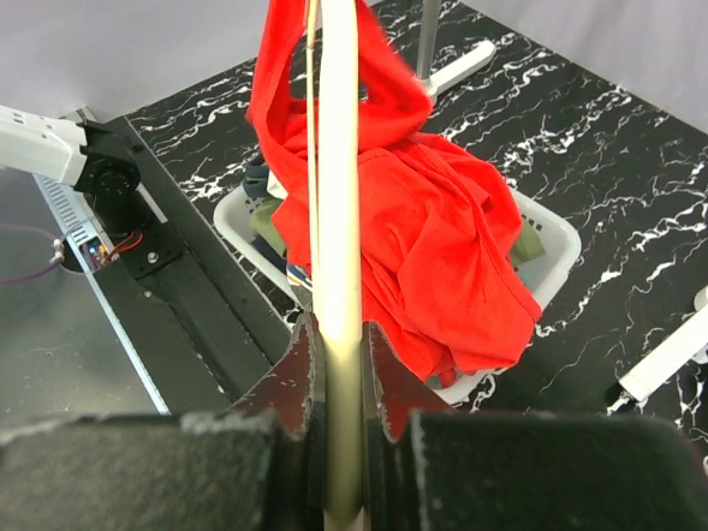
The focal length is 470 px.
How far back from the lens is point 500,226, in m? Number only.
0.439

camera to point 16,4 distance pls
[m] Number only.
0.671

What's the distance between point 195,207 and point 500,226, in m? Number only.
0.448

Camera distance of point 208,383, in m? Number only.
0.531

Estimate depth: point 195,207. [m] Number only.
0.688

